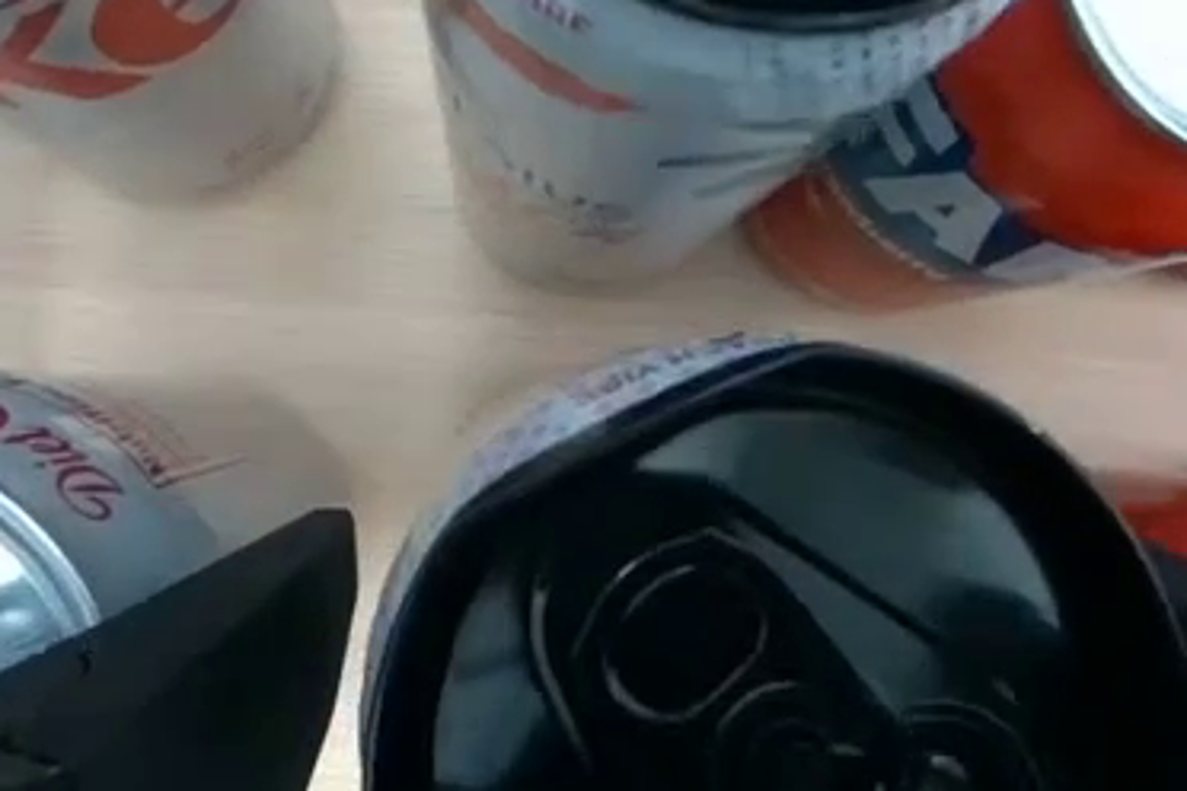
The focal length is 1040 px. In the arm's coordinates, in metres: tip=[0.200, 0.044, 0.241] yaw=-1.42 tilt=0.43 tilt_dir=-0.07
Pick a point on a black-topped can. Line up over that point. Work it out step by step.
Black-topped can: at (780, 677)
Going straight down, the gripper lands at: (698, 543)
Gap right in the picture ~ 0.000 m
Gap up in the picture ~ -0.006 m
Picture right, in the arm's axes = (cos(yaw), sin(yaw)) = (cos(-1.42), sin(-1.42)) = (0.150, -0.989)
Picture up, in the arm's axes = (-sin(yaw), cos(yaw)) = (0.989, 0.150)
Move = gap right * picture right + gap up * picture up = 0.000 * (0.150, -0.989) + (-0.006) * (0.989, 0.150) = (-0.006, -0.001) m
New position = tip + move = (0.200, 0.044) + (-0.006, -0.001) = (0.194, 0.043) m
Distance to move = sqrt((-0.006)**2 + (-0.001)**2) = 0.006 m
Lined up before moving (within 0.02 m)? 0.006 < 0.02, so yes
